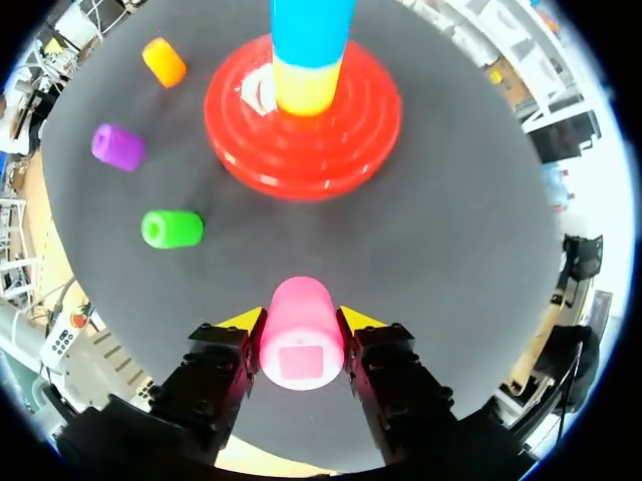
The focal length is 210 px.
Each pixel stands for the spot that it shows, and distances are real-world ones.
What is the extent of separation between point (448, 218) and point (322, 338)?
180 millimetres

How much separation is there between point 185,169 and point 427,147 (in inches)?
9.26

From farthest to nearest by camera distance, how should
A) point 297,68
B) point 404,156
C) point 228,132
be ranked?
1. point 404,156
2. point 228,132
3. point 297,68

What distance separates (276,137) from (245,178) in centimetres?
4.0

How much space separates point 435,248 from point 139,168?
0.31 m

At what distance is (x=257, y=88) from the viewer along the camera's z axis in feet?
0.47

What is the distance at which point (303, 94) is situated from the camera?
0.12 m

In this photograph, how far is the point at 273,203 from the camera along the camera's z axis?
171mm

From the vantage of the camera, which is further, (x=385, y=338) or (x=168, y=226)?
(x=168, y=226)

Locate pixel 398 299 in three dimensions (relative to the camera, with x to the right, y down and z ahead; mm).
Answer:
(84, 61, 180)

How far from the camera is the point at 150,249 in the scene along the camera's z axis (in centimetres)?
16.5

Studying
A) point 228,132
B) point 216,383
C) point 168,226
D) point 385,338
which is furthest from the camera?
point 228,132

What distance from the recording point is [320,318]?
0.09 metres

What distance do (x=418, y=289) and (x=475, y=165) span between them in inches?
6.31

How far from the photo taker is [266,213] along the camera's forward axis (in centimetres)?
17.1

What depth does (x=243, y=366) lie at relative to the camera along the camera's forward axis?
6.8 cm

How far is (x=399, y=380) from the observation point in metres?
0.05

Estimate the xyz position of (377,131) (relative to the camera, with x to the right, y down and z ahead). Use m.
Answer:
(0.056, -0.084, 0.153)

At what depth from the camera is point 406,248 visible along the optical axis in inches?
7.05

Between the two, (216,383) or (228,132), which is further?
(228,132)

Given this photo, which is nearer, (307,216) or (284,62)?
(284,62)

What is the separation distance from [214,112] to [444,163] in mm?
225

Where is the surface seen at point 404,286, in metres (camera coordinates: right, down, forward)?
(0.089, 0.049, 0.180)
